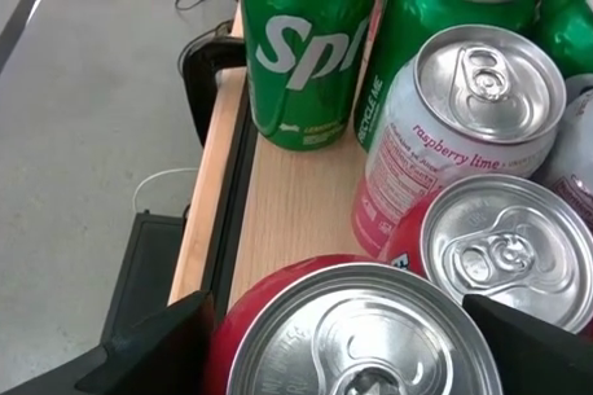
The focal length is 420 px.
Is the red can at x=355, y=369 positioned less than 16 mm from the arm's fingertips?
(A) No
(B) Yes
A
